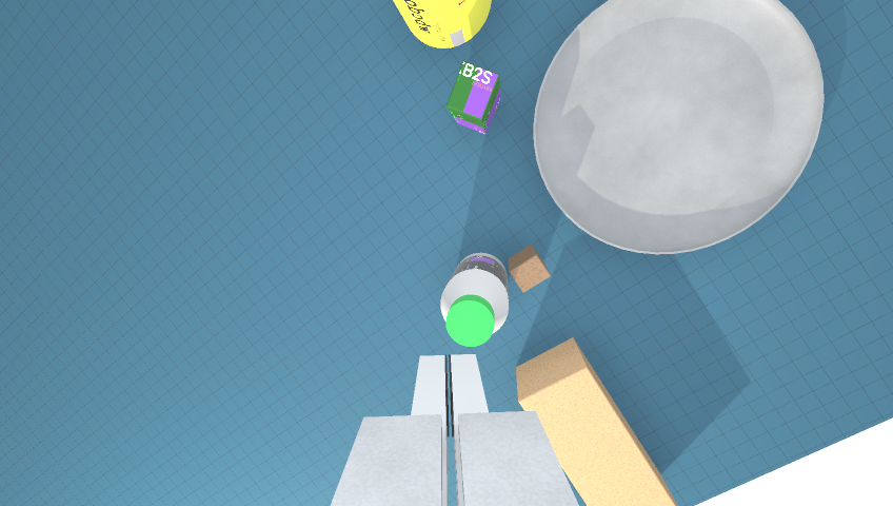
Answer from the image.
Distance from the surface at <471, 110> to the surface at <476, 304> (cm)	13.1cm
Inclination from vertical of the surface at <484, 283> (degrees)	26 deg
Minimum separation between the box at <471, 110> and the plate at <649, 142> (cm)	3.0cm
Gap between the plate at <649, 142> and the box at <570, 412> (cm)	9.0cm
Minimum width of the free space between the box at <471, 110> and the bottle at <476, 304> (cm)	10.3cm
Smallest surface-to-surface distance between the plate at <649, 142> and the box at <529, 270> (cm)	3.7cm
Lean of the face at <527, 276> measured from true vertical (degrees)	90 deg
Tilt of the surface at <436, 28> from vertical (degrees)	0 deg
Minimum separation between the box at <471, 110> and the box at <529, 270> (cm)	10.3cm
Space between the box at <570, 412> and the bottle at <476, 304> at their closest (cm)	6.6cm
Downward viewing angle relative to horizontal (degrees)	77 deg
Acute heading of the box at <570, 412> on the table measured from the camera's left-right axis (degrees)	56 deg
